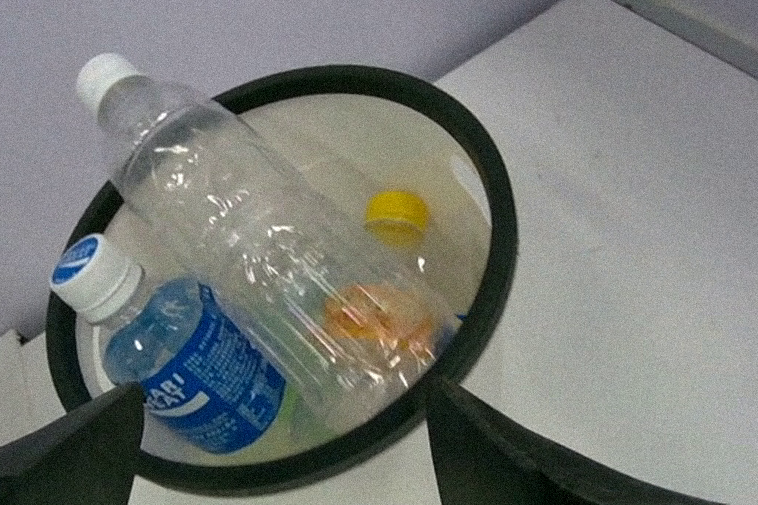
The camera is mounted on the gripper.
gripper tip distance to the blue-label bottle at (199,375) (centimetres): 9.8
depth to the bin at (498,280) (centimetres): 18.6
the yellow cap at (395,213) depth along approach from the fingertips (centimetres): 14.9
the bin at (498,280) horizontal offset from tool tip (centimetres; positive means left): -6.7
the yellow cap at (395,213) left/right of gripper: right
